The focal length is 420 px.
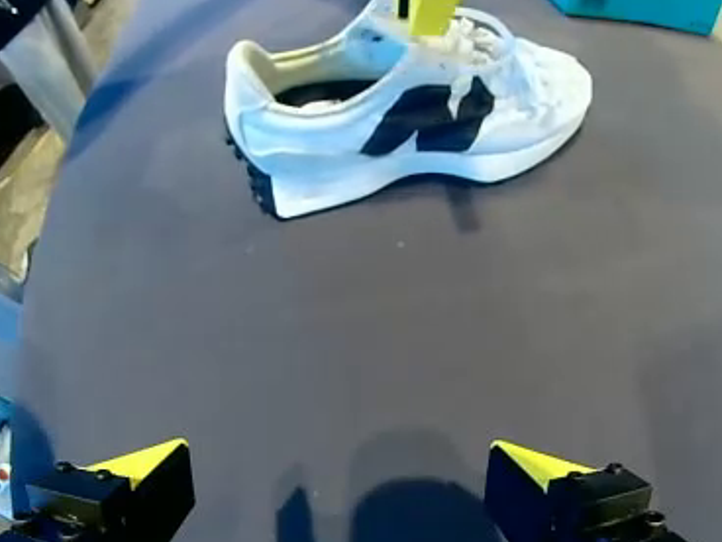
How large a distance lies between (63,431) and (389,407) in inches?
10.03

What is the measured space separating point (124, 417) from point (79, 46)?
64.92 inches

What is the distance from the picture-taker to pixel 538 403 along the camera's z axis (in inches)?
8.85

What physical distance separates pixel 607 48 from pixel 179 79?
507 millimetres

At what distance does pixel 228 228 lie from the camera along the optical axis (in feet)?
1.005

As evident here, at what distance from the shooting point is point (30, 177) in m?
1.621

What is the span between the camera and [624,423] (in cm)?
21.0

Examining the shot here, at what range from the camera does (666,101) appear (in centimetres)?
33.0

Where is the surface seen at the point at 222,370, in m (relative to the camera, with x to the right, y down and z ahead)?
(-0.091, 0.065, 0.256)

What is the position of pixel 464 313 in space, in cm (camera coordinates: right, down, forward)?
(6.6, 2.6, 25.6)

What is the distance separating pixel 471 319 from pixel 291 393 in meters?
0.122

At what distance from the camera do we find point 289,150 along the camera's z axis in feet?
0.813

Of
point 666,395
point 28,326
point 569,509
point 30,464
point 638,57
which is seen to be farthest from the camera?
point 638,57

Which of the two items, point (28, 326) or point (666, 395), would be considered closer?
point (666, 395)

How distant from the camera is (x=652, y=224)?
26.8 centimetres

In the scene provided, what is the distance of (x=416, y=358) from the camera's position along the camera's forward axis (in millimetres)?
247

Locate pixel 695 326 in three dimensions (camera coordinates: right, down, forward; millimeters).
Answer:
(248, 36, 229)

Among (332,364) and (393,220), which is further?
(393,220)

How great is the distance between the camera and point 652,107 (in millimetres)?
326

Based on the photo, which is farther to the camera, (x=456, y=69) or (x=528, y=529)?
(x=456, y=69)

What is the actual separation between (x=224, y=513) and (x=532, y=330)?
22.6cm

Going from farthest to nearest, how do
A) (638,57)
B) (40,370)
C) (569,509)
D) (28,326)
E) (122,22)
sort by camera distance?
(122,22) > (638,57) > (28,326) > (40,370) > (569,509)

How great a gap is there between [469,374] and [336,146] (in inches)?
6.37
